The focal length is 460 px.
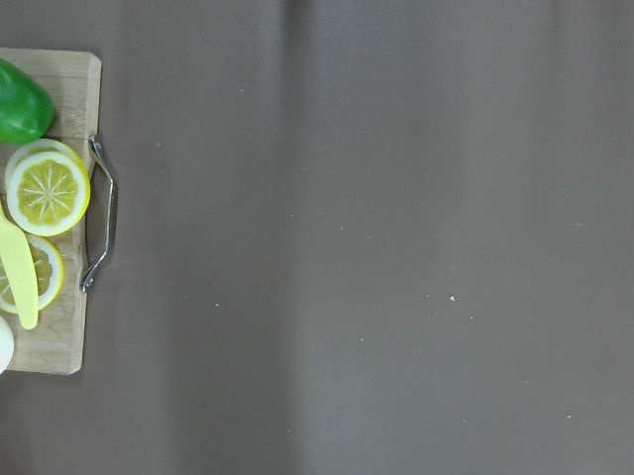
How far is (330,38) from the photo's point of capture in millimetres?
349

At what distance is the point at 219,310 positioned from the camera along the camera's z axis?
0.35 meters

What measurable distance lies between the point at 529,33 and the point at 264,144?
218mm

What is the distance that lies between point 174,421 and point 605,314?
334 millimetres

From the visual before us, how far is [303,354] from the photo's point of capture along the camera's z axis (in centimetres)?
34.7

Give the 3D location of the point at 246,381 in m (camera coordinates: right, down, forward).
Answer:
(-0.055, 0.111, 0.348)

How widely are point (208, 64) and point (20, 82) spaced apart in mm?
127

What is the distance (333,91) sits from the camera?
0.35m

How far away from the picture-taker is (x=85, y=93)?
33.7 centimetres

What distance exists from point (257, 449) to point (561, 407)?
0.23 m

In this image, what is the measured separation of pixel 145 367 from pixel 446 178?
10.64 inches

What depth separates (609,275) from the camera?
0.34m

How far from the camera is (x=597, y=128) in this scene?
1.126 ft

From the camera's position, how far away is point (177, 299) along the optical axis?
35.0 centimetres

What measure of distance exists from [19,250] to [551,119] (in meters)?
0.40

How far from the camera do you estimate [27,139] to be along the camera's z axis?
31.0 centimetres

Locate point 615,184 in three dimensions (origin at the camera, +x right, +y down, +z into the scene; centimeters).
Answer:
(22.3, -3.9, 34.2)

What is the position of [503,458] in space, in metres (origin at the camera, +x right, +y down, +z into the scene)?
(0.139, 0.167, 0.342)
